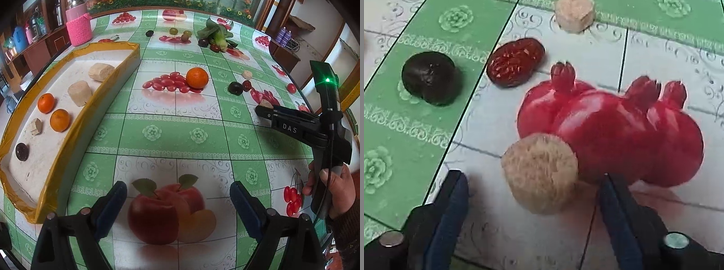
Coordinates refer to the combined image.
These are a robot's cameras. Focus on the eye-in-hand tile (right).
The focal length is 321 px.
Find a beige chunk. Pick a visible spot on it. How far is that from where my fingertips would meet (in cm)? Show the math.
Where the fingertips would meet: at (532, 183), depth ≈ 12.9 cm
Beige chunk: at (538, 173), depth ≈ 11.4 cm
Forward = object depth − fingertip depth = 11.4 − 12.9 = -1.5 cm
Right of the fingertips ≈ 0.2 cm
Down from the fingertips ≈ -0.8 cm
Distance = √(forward² + right² + down²) = √((-1.5)² + 0.2² + (-0.8)²) = 1.7 cm
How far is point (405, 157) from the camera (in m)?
0.134
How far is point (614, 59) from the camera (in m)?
0.162
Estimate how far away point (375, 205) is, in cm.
12.1
